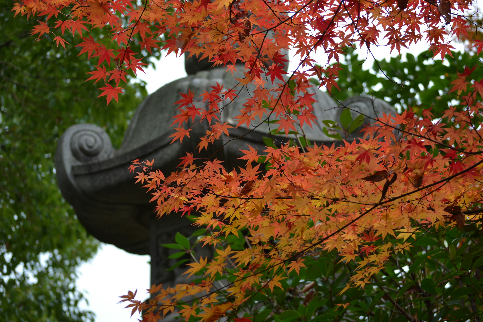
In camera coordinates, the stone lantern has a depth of 1.55 meters.
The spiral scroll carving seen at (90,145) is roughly 0.11 meters across.
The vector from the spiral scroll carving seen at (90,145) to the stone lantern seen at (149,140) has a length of 0.17 meters.
